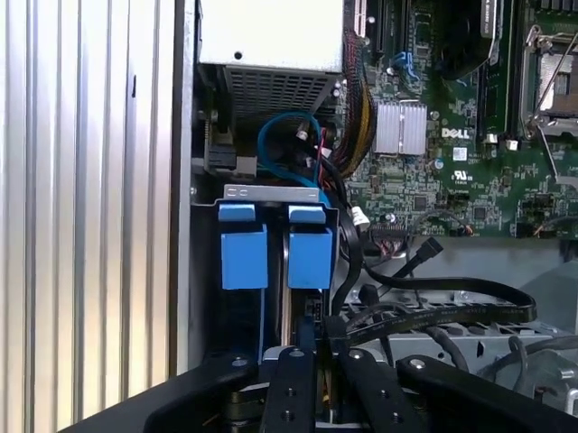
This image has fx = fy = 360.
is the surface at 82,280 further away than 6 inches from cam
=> Yes.
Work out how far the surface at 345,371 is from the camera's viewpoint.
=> 4.2 inches.
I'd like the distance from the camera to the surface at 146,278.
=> 12.2 inches.
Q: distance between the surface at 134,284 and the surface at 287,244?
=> 7.8 inches.
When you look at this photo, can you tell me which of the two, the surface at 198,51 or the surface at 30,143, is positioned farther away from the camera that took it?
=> The surface at 30,143.
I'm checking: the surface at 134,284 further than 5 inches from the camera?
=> Yes.
